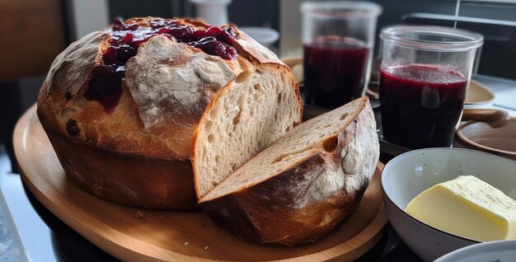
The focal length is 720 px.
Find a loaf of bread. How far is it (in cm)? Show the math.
Pixel: (163, 109)
Edges: (42, 123), (297, 89)
Size in pixels = √((297 − 42)² + (123 − 89)²) = 257 px
True size ≈ 19.8 cm
Distance from the camera = focal length × true size / size in pixels = 720 × 19.8 / 257 = 55.5 cm
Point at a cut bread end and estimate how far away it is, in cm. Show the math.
Pixel: (294, 149)
Edges: (200, 202), (370, 108)
Size in pixels = √((370 − 200)² + (202 − 108)²) = 194 px
True size ≈ 14.6 cm
Distance from the camera = focal length × true size / size in pixels = 720 × 14.6 / 194 = 54.2 cm
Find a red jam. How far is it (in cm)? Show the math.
Pixel: (140, 35)
Edges: (92, 73), (229, 27)
Size in pixels = √((229 − 92)² + (73 − 27)²) = 145 px
True size ≈ 11.4 cm
Distance from the camera = focal length × true size / size in pixels = 720 × 11.4 / 145 = 56.6 cm
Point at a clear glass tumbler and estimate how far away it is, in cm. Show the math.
Pixel: (424, 82)
Edges: (411, 147), (436, 26)
Size in pixels = √((436 − 411)² + (147 − 26)²) = 124 px
True size ≈ 10.8 cm
Distance from the camera = focal length × true size / size in pixels = 720 × 10.8 / 124 = 62.7 cm
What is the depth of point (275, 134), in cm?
60.5
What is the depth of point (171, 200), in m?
0.558
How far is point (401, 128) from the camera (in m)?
0.633
